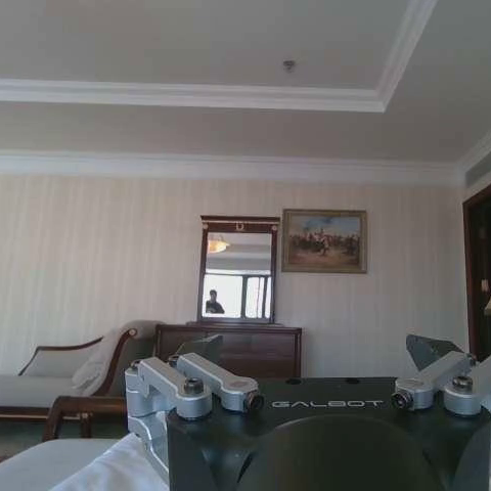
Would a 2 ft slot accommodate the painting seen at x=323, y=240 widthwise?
No.

